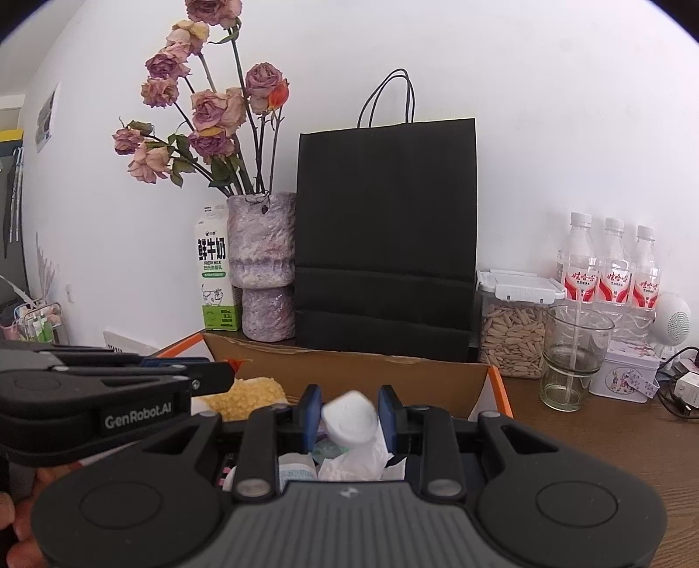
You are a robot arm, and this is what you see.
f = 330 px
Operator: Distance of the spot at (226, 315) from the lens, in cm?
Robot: 56.5 cm
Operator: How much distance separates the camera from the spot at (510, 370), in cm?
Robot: 38.7 cm
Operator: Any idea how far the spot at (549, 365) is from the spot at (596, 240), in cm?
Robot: 21.3 cm
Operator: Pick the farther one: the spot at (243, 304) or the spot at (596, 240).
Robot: The spot at (243, 304)
